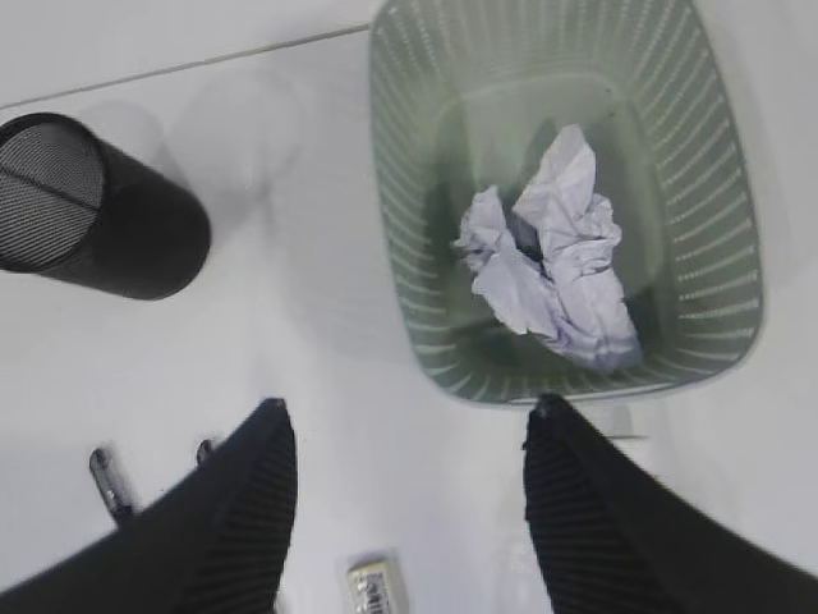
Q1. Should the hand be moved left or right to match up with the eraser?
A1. Hmm, left.

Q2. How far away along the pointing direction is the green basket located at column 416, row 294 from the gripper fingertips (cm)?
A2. Estimated 17.5cm.

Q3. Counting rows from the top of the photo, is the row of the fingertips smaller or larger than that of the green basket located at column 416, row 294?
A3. The row number is larger for the fingertips.

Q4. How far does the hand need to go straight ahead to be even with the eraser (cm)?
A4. 13.9cm.

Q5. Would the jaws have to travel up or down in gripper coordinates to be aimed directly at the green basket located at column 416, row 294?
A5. It's down.

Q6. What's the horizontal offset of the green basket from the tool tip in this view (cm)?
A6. Around 0.8cm right.

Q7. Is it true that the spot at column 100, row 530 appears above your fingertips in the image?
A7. No.

